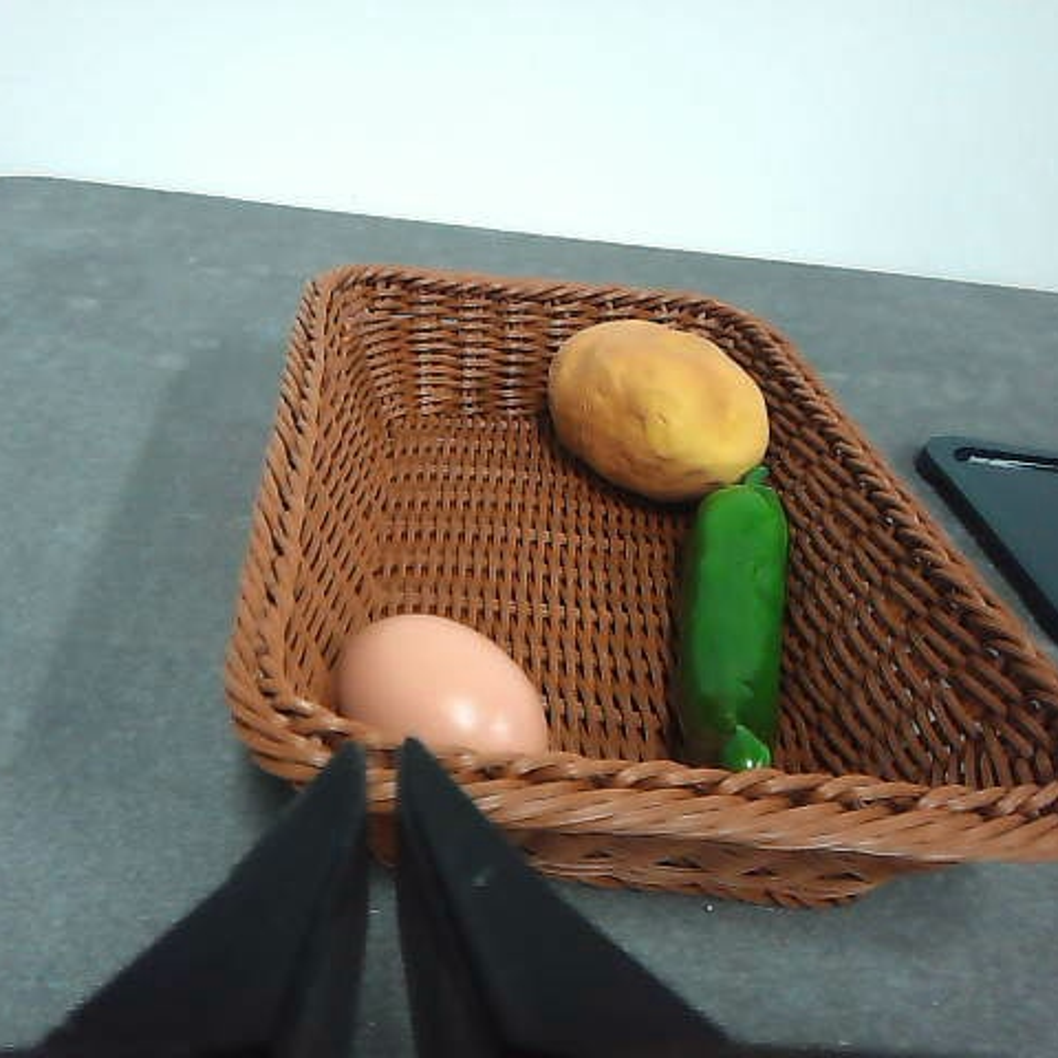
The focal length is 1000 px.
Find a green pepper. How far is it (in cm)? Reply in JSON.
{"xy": [735, 552], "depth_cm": 31.4}
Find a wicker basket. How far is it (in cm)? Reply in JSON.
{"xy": [422, 490], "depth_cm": 38.4}
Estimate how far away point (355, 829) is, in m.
0.100
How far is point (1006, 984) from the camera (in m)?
0.241
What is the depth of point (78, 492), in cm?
37.9
